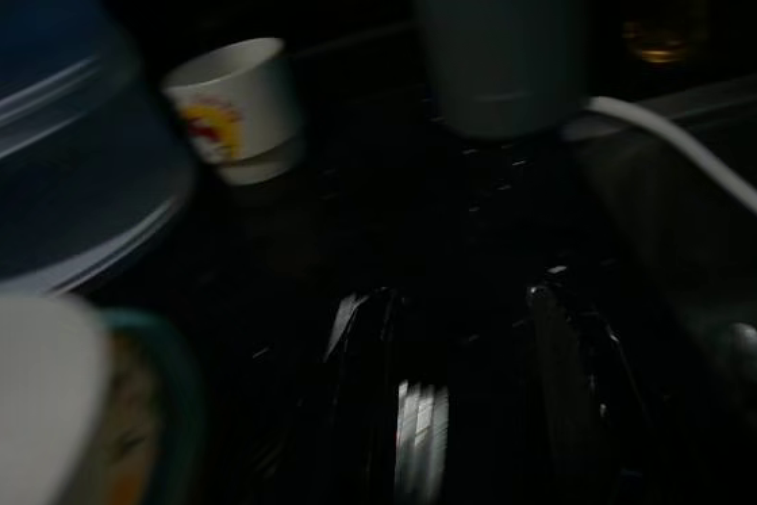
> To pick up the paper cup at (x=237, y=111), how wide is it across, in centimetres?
Approx. 7.5 cm
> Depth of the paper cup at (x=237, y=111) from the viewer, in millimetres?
Approx. 362 mm
